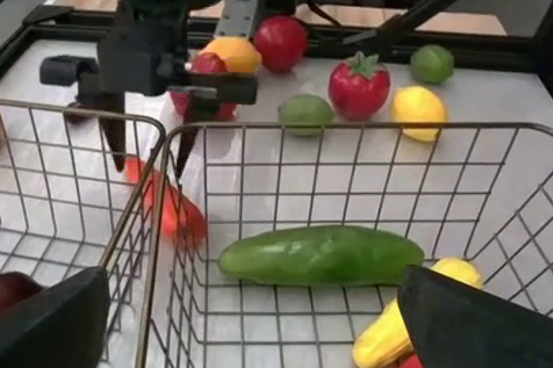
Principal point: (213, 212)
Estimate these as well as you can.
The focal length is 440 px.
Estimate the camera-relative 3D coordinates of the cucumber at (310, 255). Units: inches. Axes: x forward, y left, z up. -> [13.3, -2.9, -1.3]
